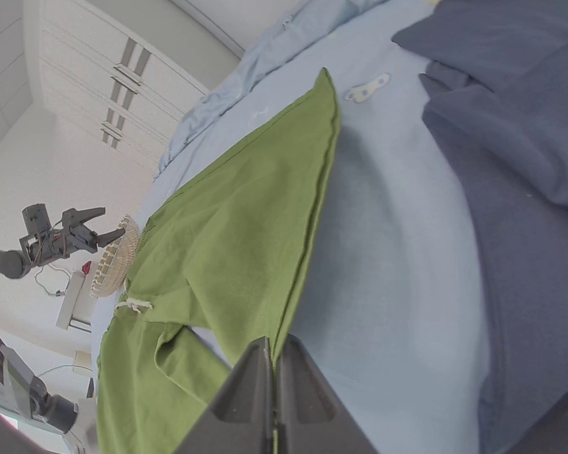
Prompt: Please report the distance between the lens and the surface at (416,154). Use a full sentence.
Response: Looking through the camera, the surface at (416,154) is about 12 centimeters away.

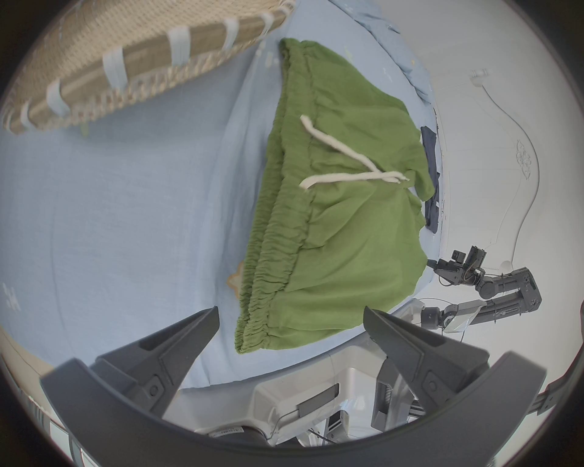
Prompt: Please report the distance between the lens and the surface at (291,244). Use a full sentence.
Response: Looking through the camera, the surface at (291,244) is about 12 centimeters away.

